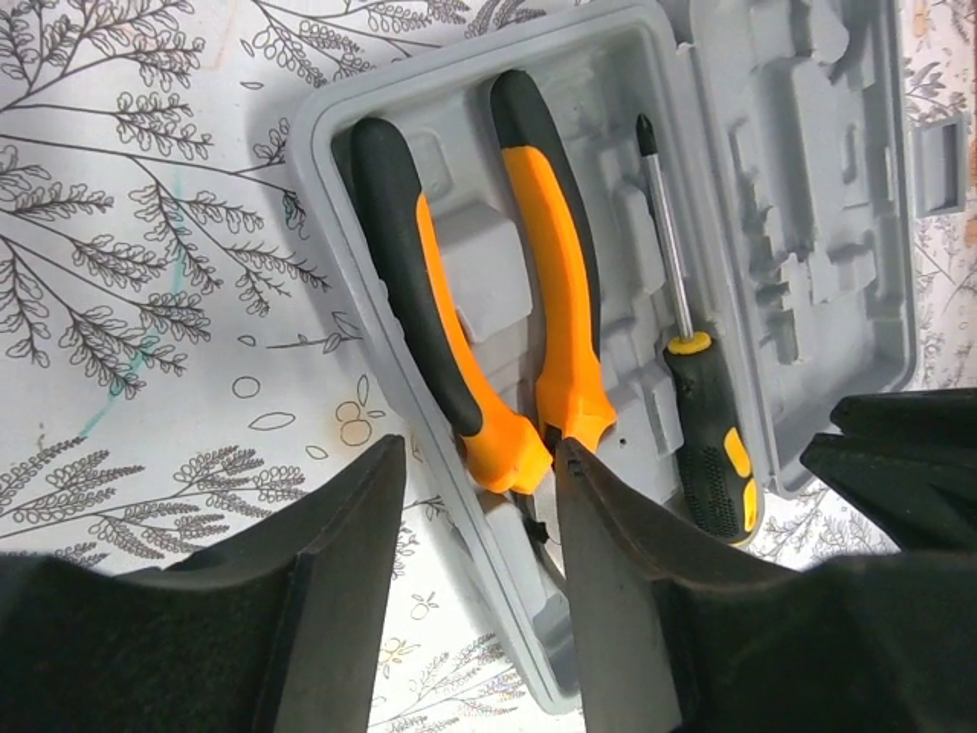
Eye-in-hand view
Were the black-and-yellow screwdriver located at (713,458) and the pliers located at (507,454) swapped, would the camera then see the pliers located at (507,454) to the left or right of the black-and-yellow screwdriver located at (713,458)? Answer in JSON.
Answer: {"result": "right"}
If you pull the shallow grey plastic tray located at (771,98) toward the centre of the photo, on which side of it are you, right or left? Answer in JSON.
Answer: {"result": "left"}
If a reach ended at the black-and-yellow screwdriver located at (713,458) instead of the pliers located at (507,454), which way must the arm go to fix it, left or right? Answer in JSON.
Answer: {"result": "left"}
Going by the picture, should the shallow grey plastic tray located at (771,98) be shifted right or left to make it less off-centre? Answer in JSON.
Answer: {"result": "left"}
